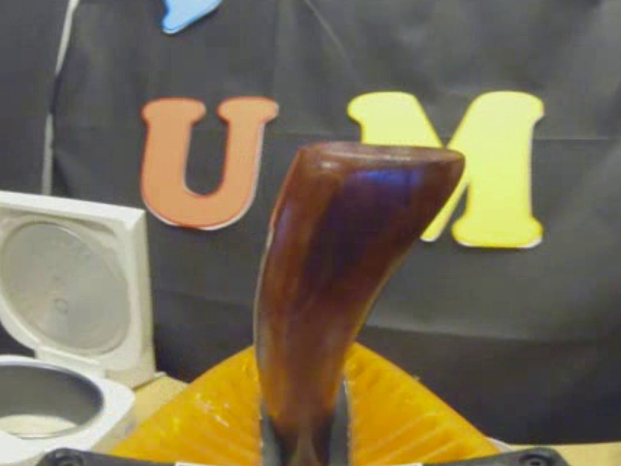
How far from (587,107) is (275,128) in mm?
575

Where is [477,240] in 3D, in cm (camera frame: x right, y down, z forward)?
(27.8, 2.2, 73.4)

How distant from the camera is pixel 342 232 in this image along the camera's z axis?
71mm

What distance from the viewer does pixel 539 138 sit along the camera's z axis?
27.48 inches

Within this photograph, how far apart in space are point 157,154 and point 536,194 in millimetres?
733

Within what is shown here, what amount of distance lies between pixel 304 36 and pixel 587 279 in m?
0.723

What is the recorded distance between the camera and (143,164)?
2.998ft

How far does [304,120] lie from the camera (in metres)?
0.827

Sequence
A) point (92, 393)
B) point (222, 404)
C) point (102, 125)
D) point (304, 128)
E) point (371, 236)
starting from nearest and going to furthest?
point (371, 236)
point (222, 404)
point (92, 393)
point (304, 128)
point (102, 125)

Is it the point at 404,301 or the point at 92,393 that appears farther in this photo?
the point at 404,301

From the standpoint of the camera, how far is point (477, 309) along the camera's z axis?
728 millimetres

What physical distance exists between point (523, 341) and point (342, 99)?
580 millimetres

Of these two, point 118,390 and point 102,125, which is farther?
point 102,125

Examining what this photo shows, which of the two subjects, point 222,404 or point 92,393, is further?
point 92,393

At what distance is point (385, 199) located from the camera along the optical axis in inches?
2.72

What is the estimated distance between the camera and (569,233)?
26.53 inches

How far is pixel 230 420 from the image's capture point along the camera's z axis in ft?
0.306

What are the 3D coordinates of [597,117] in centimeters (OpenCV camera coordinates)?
(49.4, -20.2, 65.4)

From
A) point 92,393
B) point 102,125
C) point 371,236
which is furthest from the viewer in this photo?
point 102,125

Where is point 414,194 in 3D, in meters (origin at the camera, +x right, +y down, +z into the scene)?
(0.016, -0.006, 0.070)

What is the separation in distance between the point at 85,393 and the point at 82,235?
0.213 metres

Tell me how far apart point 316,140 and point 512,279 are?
0.443 meters

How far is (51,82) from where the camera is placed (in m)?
0.941
